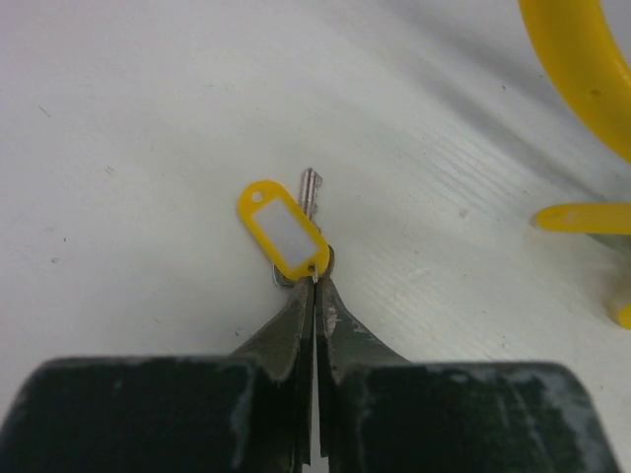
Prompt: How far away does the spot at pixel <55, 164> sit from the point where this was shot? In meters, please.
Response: 0.165

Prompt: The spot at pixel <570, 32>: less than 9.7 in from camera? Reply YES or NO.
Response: YES.

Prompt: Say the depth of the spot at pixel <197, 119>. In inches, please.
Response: 6.8

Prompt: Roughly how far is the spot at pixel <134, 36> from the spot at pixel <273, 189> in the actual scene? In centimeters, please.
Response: 10.6

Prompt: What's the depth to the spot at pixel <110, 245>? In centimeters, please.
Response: 15.6

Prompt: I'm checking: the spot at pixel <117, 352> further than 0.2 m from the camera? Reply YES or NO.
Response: NO.

